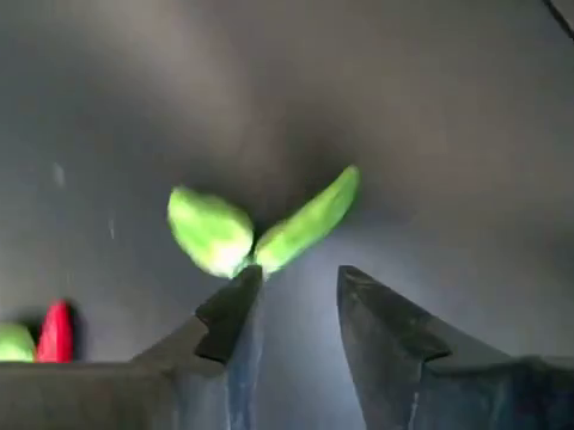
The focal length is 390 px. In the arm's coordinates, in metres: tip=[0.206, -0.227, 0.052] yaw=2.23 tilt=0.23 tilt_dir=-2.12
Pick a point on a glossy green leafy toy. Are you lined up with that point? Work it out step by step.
Glossy green leafy toy: pixel (212, 232)
Where the gripper would land: (305, 250)
Gap right in the image ≈ -0.036 m
Gap up in the image ≈ 0.009 m
Image right, in the arm's axes = (cos(yaw), sin(yaw)) = (cos(2.23), sin(2.23)) = (-0.612, 0.790)
Image up, in the arm's axes = (-sin(yaw), cos(yaw)) = (-0.790, -0.612)
Move = gap right * image right + gap up * image up = -0.036 * (-0.612, 0.790) + 0.009 * (-0.790, -0.612) = (0.015, -0.034) m
Goal = tip + move = (0.206, -0.227) + (0.015, -0.034) = (0.221, -0.261) m
Distance to move = sqrt(0.015^2 + (-0.034)^2) = 0.037 m
Lined up (within 0.02 m)? 0.037 >= 0.02, so no
